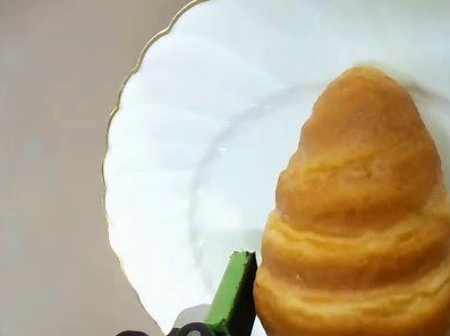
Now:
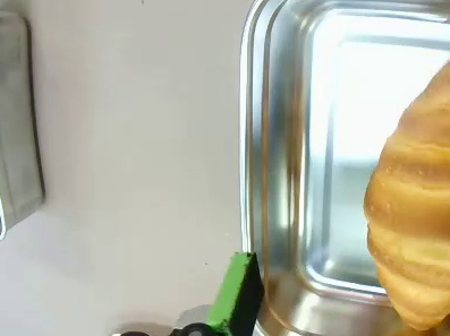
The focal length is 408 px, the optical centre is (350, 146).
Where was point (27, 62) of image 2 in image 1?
out of view
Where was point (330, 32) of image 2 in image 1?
out of view
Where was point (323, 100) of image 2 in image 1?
out of view
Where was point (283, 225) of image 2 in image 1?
out of view
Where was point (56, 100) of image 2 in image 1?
out of view
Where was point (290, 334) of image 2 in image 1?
out of view
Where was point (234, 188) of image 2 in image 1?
out of view
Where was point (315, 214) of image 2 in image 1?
out of view
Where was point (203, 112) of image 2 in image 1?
out of view
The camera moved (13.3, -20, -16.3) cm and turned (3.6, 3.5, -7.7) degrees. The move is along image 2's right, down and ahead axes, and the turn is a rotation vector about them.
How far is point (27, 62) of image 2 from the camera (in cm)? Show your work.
Match in image 1: out of view, so can't triangulate
Estimated depth: about 24.0 cm
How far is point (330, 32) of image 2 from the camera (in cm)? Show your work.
Match in image 1: out of view, so can't triangulate
Estimated depth: about 19.9 cm
